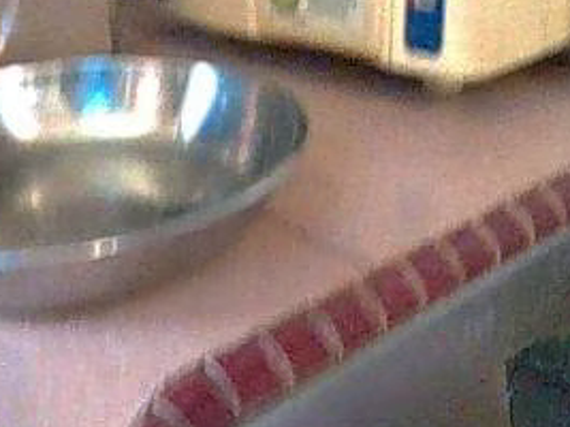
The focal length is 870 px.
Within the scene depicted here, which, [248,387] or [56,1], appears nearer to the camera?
[248,387]

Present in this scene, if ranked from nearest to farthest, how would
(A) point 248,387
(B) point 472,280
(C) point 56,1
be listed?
(A) point 248,387 < (B) point 472,280 < (C) point 56,1

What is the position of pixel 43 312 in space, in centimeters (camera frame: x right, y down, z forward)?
(-7.4, 3.0, 25.2)

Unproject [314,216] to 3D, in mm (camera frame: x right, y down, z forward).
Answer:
(9, 2, 306)

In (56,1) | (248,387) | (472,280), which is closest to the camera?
(248,387)

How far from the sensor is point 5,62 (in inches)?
15.78

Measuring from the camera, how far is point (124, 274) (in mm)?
239

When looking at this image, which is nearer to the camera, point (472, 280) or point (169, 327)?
point (169, 327)

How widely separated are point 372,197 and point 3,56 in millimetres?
195

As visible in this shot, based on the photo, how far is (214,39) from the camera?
47.5 centimetres

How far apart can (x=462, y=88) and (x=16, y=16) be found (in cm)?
20.8

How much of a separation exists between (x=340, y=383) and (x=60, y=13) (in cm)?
25.4

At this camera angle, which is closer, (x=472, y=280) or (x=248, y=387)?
(x=248, y=387)

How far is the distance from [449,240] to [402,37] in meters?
0.111

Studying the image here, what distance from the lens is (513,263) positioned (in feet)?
0.979

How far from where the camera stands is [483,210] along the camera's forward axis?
310mm

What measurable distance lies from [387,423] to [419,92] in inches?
7.30

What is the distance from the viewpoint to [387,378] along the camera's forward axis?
0.855ft

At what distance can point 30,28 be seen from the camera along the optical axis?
0.404m

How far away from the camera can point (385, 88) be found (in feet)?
1.345

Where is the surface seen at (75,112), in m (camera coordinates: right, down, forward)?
(-0.087, -0.042, 0.352)

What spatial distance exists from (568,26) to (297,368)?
225 millimetres

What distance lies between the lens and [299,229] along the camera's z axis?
0.297 meters
